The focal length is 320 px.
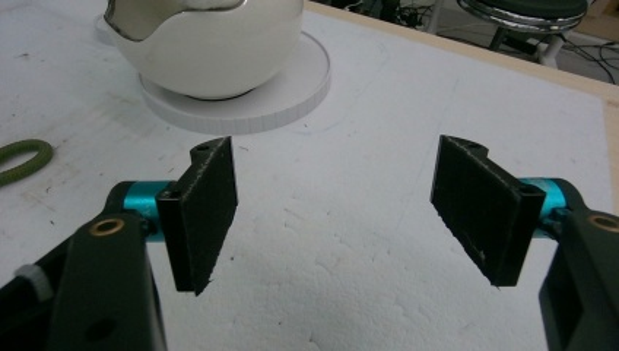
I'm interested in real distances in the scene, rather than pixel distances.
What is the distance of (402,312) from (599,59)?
7.263 ft

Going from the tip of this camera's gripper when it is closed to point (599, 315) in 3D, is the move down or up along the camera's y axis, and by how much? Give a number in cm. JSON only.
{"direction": "down", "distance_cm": 1.7}

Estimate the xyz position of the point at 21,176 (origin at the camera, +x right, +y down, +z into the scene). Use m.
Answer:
(-0.183, 0.001, 0.200)

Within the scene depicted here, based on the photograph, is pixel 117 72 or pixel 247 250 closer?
pixel 247 250

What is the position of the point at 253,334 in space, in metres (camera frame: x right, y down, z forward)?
(-0.026, 0.075, 0.149)

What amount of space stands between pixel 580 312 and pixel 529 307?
12.7 centimetres

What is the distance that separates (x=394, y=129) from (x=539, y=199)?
0.184m

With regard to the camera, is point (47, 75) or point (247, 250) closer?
point (247, 250)

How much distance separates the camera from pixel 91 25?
342 millimetres

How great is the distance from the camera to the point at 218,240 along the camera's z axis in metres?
0.094

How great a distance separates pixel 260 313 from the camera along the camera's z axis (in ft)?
0.508

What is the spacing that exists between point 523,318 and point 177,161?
0.732ft

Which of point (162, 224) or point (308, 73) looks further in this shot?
point (308, 73)

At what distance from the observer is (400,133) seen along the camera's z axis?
248 millimetres

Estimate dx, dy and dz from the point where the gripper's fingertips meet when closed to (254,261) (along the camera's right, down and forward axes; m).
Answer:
(-0.038, 0.040, 0.061)

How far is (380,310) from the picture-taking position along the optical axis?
159 mm

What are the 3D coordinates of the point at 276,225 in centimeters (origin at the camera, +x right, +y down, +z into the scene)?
(-1.9, 3.0, 18.8)

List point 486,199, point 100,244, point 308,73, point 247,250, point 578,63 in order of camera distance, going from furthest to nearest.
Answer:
point 578,63 > point 308,73 > point 247,250 > point 486,199 > point 100,244

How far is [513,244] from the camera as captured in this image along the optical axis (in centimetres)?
7.7

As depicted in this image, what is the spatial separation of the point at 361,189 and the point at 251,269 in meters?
0.087

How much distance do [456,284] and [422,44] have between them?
273 millimetres

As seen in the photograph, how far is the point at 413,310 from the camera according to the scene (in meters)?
0.159

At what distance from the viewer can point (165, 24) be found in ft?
0.568

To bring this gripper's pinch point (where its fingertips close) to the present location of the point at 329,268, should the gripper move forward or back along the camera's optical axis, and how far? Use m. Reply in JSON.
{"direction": "forward", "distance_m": 0.060}

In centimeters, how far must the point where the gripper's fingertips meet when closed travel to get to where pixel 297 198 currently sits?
9.2

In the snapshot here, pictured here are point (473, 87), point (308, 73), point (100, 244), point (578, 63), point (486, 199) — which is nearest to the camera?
point (100, 244)

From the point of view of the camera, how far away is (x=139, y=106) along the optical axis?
0.256 m
